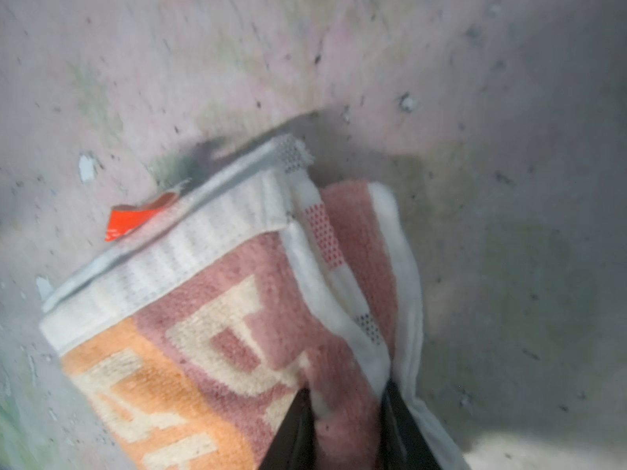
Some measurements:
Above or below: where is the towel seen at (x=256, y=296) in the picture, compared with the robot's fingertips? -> Above
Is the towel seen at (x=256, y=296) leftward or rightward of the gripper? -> Left
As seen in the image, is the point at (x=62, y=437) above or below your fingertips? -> Below
